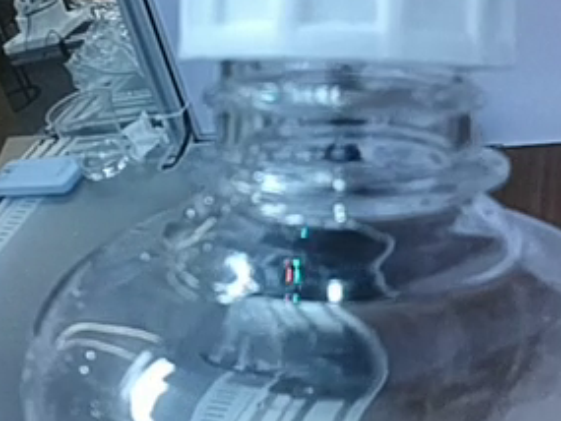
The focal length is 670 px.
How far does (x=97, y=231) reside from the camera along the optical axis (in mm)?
716

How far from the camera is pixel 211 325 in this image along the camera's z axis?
0.07 meters

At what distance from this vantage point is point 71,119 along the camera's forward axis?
950 mm

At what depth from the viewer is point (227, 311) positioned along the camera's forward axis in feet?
0.23

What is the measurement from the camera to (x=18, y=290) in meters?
0.67

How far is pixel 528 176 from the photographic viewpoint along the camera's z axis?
59.6 cm

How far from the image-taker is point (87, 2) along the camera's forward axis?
1259 mm

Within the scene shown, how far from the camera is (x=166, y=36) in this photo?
0.74 meters
